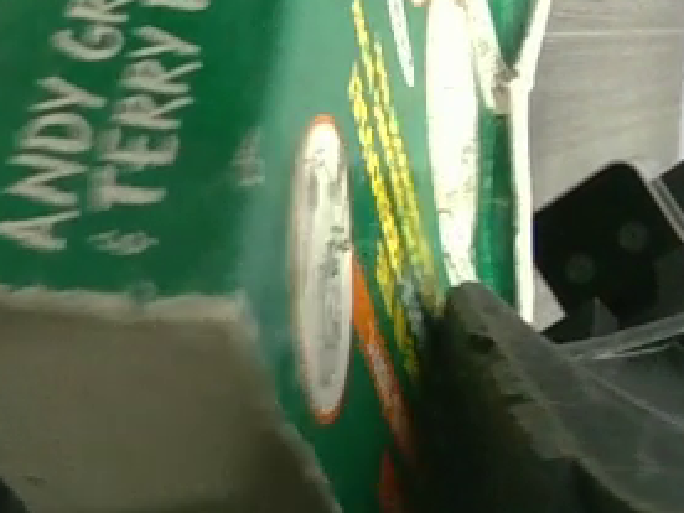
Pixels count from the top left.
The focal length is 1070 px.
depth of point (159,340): 6.3 centimetres
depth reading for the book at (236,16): 7.5 centimetres
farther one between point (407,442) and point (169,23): Point (407,442)
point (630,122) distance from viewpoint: 46.0 centimetres
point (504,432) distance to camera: 9.2 centimetres
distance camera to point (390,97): 11.0 centimetres
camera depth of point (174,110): 7.0 centimetres
